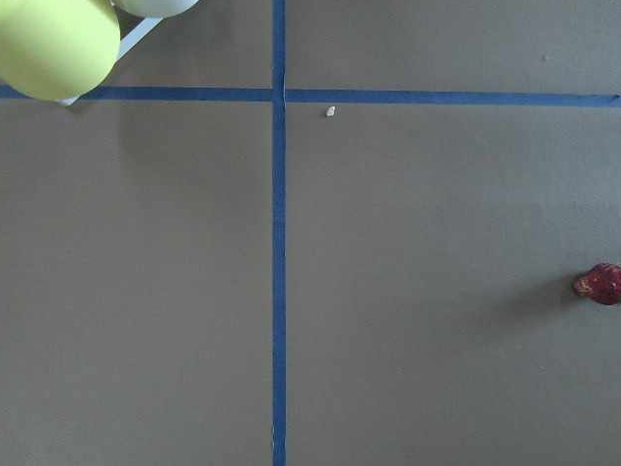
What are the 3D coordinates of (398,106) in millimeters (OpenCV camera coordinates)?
(67, -96, 350)

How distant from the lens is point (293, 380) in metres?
0.35

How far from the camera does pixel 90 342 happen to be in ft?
1.11

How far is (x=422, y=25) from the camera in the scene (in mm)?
350

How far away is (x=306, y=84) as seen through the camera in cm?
34.6

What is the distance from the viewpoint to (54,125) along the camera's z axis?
0.34 m

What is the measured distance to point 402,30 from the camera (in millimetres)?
349

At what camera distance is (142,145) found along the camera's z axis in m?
0.34

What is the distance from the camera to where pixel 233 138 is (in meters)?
0.34

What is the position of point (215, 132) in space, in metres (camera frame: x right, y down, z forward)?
(-0.071, -0.075, 0.343)

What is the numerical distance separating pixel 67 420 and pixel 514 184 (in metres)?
0.38

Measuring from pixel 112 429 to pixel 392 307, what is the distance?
0.23 meters

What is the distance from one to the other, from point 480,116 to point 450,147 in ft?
0.11

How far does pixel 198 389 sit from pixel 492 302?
0.766 ft

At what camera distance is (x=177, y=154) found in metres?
0.34

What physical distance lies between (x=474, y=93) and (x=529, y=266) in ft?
0.46

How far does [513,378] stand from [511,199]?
13.9 centimetres

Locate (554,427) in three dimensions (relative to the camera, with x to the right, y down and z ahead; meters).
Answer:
(0.191, 0.152, 0.357)
